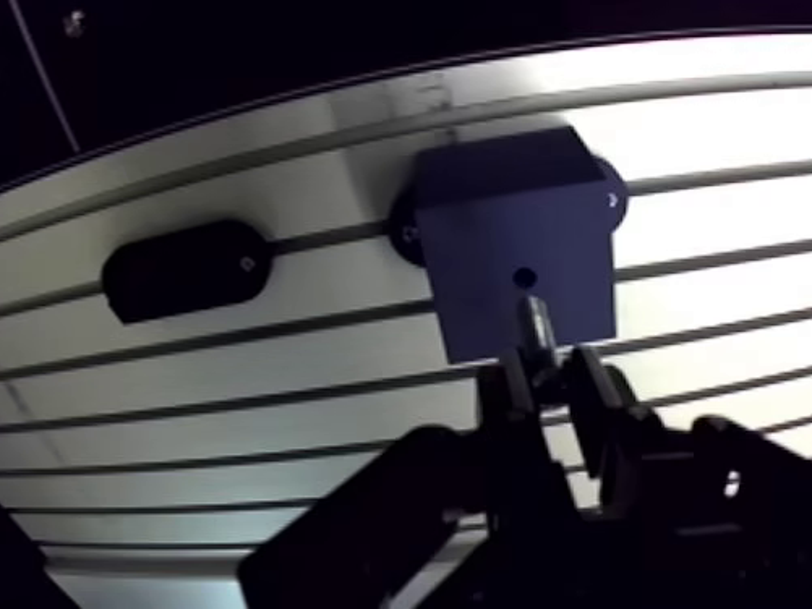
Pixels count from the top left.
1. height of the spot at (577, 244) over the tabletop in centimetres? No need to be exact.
7 cm
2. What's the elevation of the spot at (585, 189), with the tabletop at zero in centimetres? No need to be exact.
7 cm
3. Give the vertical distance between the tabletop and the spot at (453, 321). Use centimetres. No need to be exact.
7 cm
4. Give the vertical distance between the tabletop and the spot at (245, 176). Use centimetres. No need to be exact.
0 cm
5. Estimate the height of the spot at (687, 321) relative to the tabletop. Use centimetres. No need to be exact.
0 cm
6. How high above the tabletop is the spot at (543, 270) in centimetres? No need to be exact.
7 cm
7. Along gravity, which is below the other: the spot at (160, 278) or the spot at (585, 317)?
The spot at (160, 278)
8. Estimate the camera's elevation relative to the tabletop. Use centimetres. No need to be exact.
28 cm
